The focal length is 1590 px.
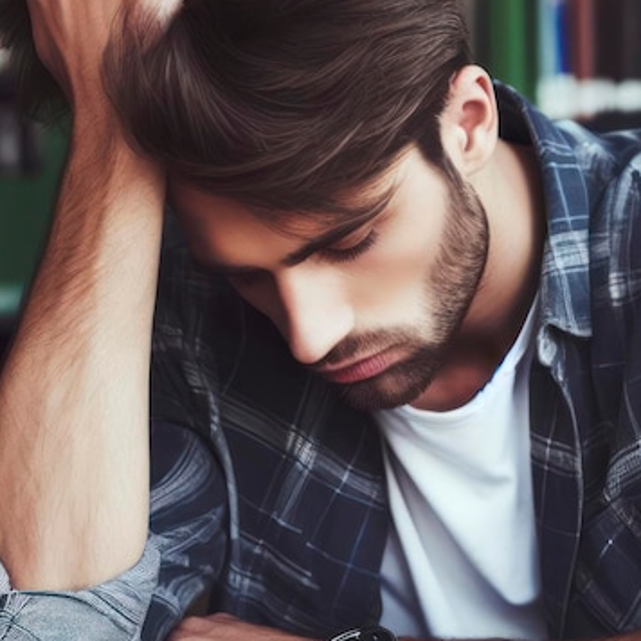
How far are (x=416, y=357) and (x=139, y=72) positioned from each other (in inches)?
12.2

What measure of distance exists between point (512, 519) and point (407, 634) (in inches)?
6.3

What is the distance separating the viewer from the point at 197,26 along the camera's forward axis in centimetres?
117

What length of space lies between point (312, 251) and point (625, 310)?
27 cm

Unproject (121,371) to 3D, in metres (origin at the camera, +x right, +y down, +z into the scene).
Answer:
(-0.15, 0.04, 1.24)

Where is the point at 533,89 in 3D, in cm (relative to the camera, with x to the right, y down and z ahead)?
(34, -37, 253)

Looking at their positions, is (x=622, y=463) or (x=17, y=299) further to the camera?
(x=17, y=299)

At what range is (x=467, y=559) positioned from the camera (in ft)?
4.58

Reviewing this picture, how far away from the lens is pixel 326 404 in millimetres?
1419

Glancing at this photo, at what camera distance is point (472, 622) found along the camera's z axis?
4.57 ft

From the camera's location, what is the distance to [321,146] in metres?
1.15

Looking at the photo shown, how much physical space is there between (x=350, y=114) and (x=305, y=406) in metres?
0.34

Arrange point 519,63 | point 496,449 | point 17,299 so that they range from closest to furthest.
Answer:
point 496,449
point 519,63
point 17,299

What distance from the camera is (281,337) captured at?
143 cm

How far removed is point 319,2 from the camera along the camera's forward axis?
3.80 feet

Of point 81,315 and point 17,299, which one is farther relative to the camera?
point 17,299

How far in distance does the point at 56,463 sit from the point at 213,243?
204 millimetres

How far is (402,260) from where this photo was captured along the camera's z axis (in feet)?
4.08

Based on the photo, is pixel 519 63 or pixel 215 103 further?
pixel 519 63

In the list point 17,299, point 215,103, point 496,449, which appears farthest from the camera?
point 17,299

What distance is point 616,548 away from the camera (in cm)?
126

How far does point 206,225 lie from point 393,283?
153mm

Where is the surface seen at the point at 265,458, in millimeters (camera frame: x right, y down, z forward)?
(-49, 123, 1421)
